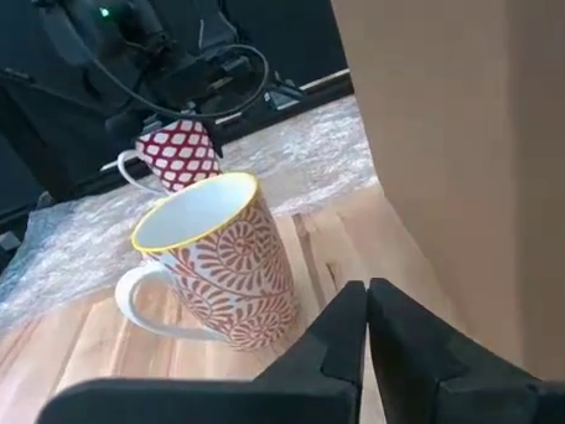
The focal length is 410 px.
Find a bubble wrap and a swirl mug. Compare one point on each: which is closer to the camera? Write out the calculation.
Bubble wrap: pixel (306, 155), depth ≈ 54.9 cm
Swirl mug: pixel (207, 237), depth ≈ 22.7 cm
Comparison: 22.7 < 54.9
Closer: swirl mug
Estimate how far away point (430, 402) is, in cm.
6.2
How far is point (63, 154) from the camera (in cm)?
71.3
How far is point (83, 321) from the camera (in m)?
0.397
